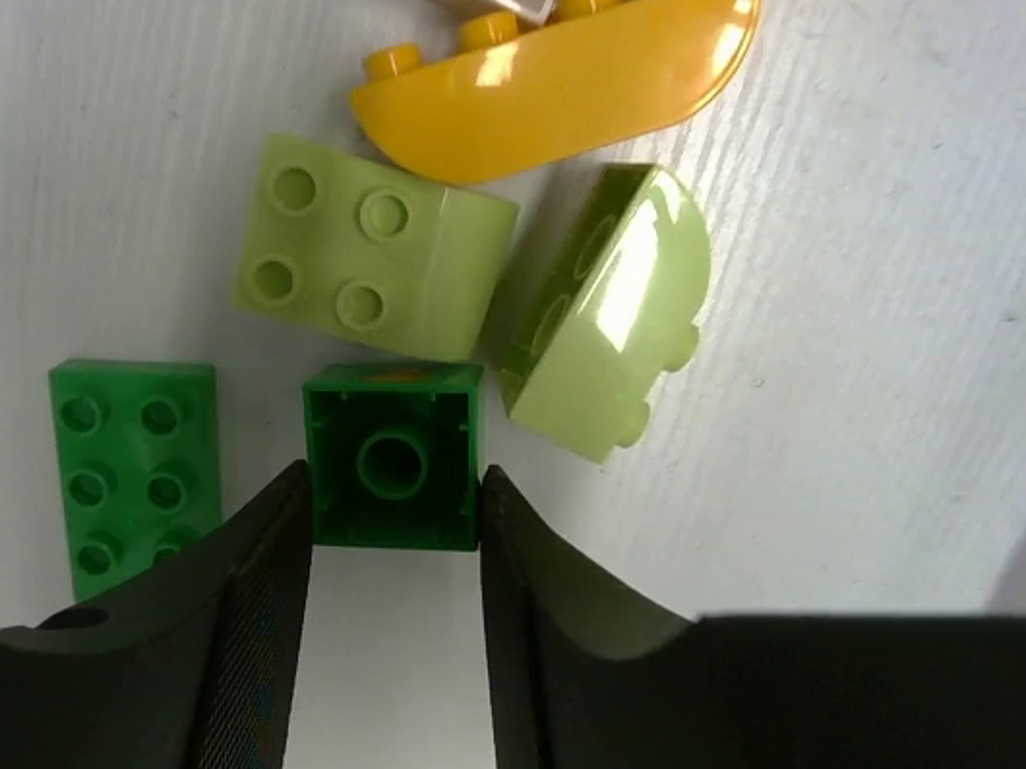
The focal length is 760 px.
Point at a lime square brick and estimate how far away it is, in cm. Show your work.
Position in the image: (370, 268)
Endpoints: (251, 217), (491, 290)
Apparent span = sqrt((491 - 251)^2 + (290 - 217)^2) = 251 px
Real span: about 4.5 cm
Depth = focal length * real span / apparent span = 760 * 4.5 / 251 = 13.6 cm
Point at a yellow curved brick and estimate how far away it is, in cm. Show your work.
Position in the image: (564, 78)
Endpoints: (373, 142), (754, 32)
Apparent span = sqrt((754 - 373)^2 + (142 - 32)^2) = 397 px
Real span: about 5.9 cm
Depth = focal length * real span / apparent span = 760 * 5.9 / 397 = 11.3 cm
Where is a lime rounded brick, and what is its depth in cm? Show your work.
Position in the image: (612, 320)
Endpoints: (551, 438), (688, 190)
Apparent span = sqrt((688 - 551)^2 + (438 - 190)^2) = 283 px
Real span: about 4.5 cm
Depth = focal length * real span / apparent span = 760 * 4.5 / 283 = 12.1 cm
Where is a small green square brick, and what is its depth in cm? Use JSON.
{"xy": [392, 456], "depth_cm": 14.7}
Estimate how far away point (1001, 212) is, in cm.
14.8
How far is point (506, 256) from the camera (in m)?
0.152
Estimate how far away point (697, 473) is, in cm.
16.5
